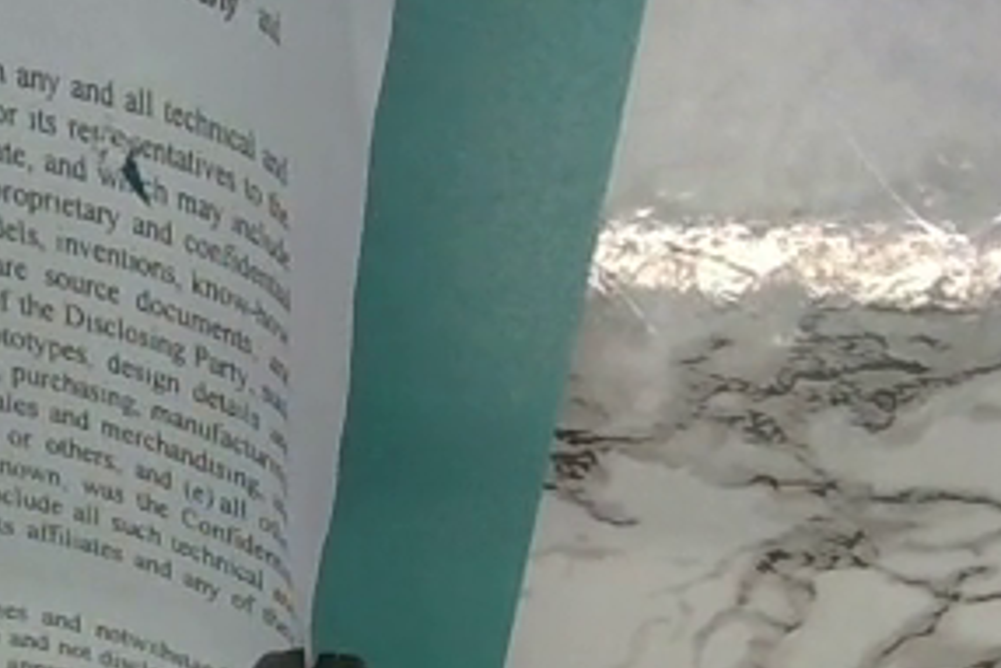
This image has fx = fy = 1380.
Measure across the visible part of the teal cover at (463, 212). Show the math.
Real span ~ 2.7 cm
Endpoints: (368, 193), (594, 240)
Apparent span = sqrt((594 - 368)**2 + (240 - 193)**2) = 231 px
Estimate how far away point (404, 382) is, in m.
0.168
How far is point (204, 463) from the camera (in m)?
0.167
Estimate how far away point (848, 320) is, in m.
0.162
